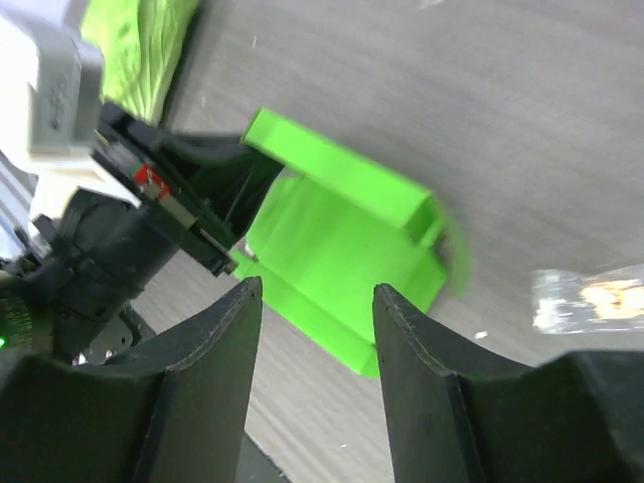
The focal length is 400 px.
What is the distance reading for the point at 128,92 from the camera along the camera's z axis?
33.5cm

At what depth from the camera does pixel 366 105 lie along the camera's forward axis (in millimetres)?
296

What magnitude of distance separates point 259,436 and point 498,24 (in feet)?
1.176

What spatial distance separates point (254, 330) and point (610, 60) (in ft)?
0.841

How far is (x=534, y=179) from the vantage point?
0.247 m

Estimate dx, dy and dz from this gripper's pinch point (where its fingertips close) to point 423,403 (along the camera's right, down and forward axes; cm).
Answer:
(2.2, 1.3, -7.4)

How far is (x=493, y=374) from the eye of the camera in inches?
2.48

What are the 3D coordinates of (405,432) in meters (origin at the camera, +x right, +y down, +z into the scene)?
(0.019, 0.044, 0.090)

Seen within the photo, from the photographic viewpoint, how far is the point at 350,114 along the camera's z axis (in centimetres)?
30.2

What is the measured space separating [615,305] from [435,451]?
0.217 meters

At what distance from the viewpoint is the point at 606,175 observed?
230mm

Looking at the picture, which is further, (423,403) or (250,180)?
(250,180)

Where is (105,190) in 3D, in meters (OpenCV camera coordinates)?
(-0.103, -0.024, 0.184)

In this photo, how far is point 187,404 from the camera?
2.69 inches

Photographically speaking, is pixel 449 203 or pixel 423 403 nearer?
pixel 423 403

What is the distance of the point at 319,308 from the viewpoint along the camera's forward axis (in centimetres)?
30.2

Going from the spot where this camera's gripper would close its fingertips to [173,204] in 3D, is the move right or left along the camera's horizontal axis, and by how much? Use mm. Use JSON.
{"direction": "left", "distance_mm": 71}

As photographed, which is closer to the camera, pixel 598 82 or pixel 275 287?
pixel 598 82

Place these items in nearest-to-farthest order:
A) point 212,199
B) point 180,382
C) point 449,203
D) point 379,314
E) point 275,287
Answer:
point 180,382, point 379,314, point 212,199, point 449,203, point 275,287

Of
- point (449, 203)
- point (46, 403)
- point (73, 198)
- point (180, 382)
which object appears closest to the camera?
point (46, 403)

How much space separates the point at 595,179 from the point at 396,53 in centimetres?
15.7

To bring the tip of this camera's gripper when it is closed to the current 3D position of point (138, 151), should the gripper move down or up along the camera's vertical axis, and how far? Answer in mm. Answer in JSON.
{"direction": "up", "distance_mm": 60}

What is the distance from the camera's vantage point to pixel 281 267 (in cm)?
32.2

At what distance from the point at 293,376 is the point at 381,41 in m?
0.268

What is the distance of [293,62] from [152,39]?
0.397ft

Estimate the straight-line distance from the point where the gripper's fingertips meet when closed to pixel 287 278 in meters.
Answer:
0.172

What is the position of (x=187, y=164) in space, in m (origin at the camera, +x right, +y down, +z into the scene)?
(-0.070, -0.039, 0.201)
